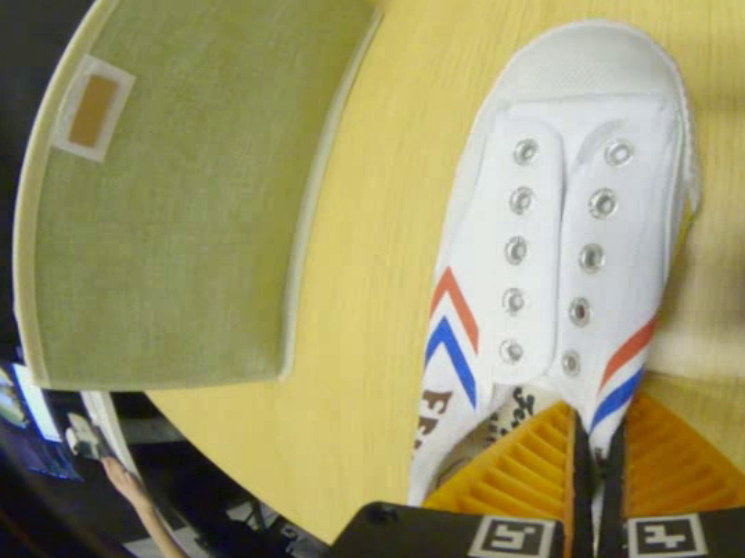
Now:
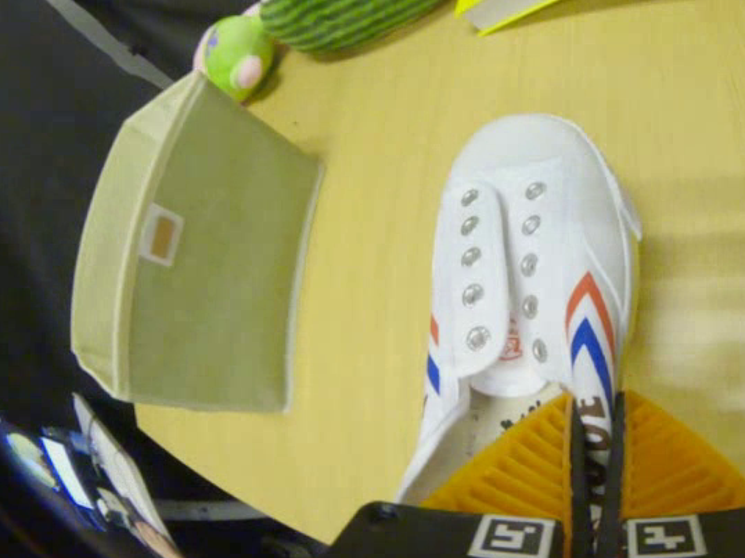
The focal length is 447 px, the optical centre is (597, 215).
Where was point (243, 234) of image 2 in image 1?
[235, 109]
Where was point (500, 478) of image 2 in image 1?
on the gripper
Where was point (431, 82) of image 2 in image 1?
out of view
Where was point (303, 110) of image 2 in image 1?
out of view
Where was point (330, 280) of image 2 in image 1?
[365, 185]
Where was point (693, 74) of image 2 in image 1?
out of view
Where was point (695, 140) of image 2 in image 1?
out of view
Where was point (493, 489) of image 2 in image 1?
on the gripper
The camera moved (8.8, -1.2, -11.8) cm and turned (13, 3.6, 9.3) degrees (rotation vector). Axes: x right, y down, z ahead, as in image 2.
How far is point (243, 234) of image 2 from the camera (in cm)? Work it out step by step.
Same point in image 1: (235, 109)
Lens distortion: too large to triangulate
Depth by eye: about 27.5 cm
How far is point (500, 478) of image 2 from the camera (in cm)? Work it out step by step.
Same point in image 1: it moves with the camera, so can't triangulate
Depth by eye: about 9.0 cm
